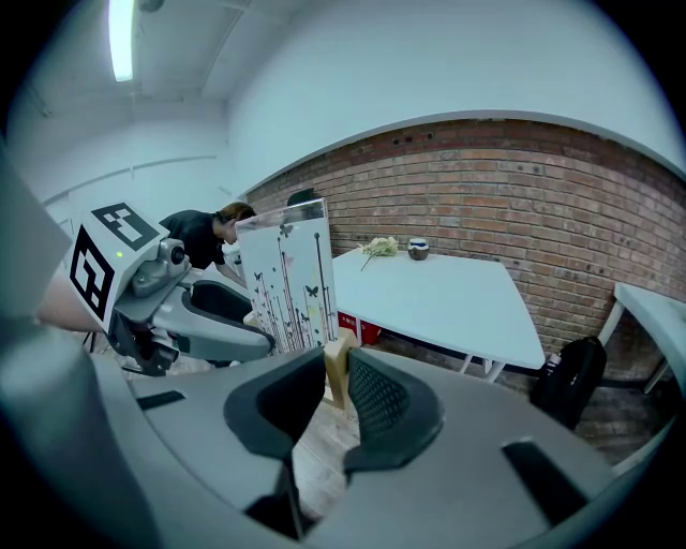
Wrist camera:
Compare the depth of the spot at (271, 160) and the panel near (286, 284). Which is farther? The spot at (271, 160).
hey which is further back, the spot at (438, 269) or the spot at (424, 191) The spot at (424, 191).
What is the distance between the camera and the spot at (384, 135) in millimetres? About 783 mm.
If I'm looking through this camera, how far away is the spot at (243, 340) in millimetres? About 96 mm.
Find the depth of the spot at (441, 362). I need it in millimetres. About 925 mm.
